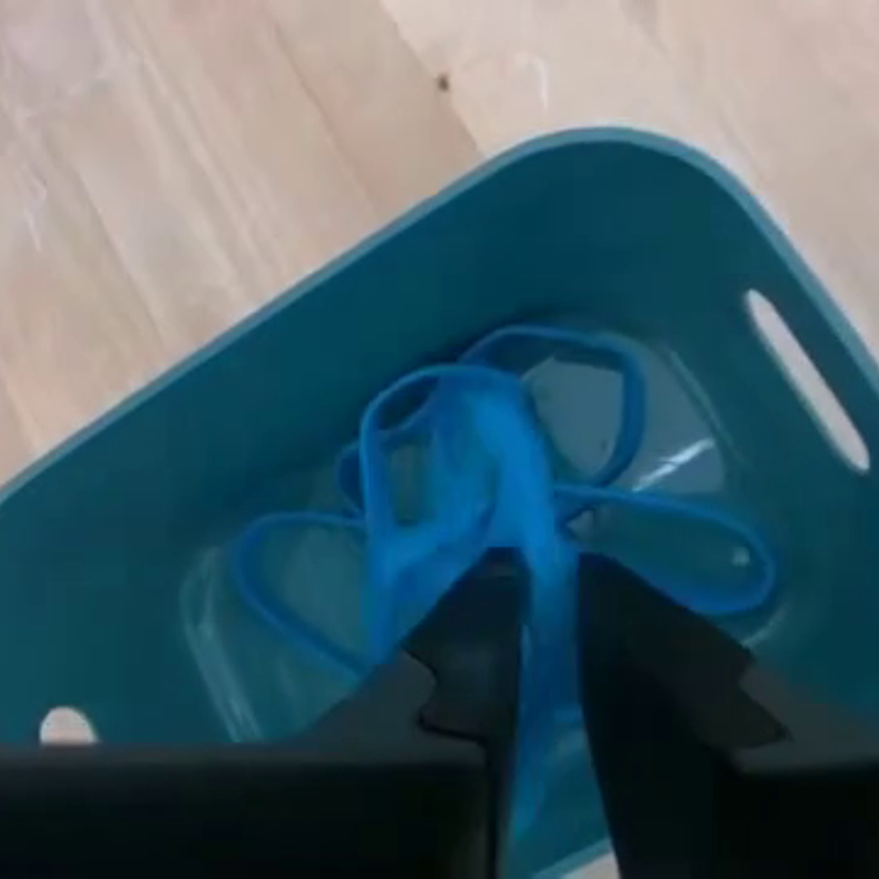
What lateral correction lines the TCP up with the teal basket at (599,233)? I need it in centimetres. Reply in plain English.

That's 1.1 centimetres to the right.

How deep is the teal basket relative to the fingertips, in the gripper's pointing direction? I need it in centimetres. Reply in plain English.

Roughly 4.8 centimetres.

